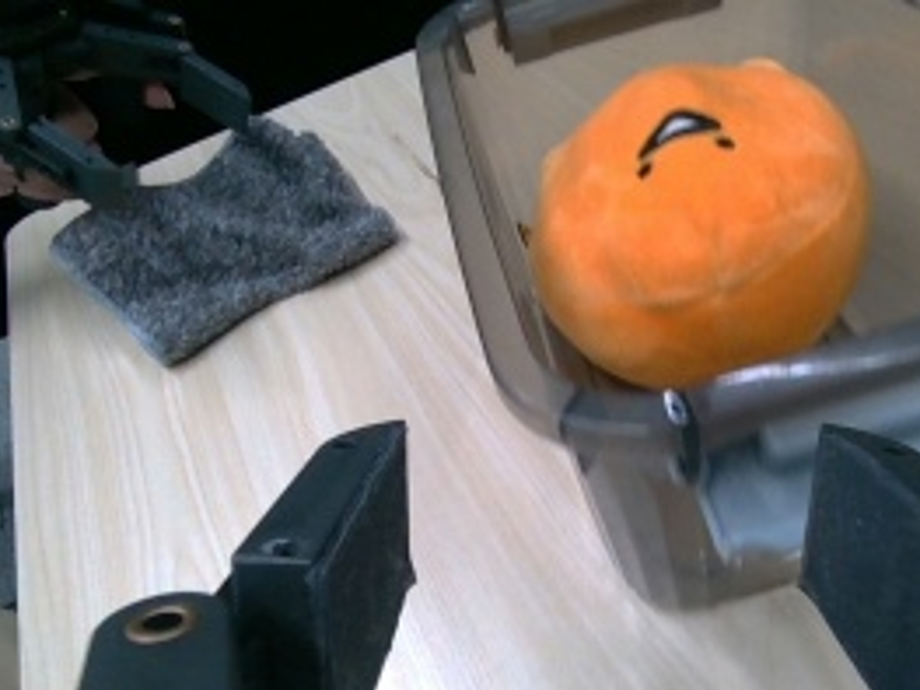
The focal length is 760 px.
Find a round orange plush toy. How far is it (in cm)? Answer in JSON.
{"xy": [701, 218], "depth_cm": 22.9}
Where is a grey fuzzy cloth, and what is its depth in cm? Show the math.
Pixel: (218, 243)
Opposite edges: (105, 302), (341, 172)
Span in the image = sqrt((341 - 105)^2 + (302 - 172)^2) = 269 px
True span ≈ 14.5 cm
Depth = focal length * true span / span in the image = 760 * 14.5 / 269 = 41.0 cm
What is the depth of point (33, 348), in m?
0.43
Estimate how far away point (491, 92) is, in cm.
31.4
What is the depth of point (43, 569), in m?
0.33
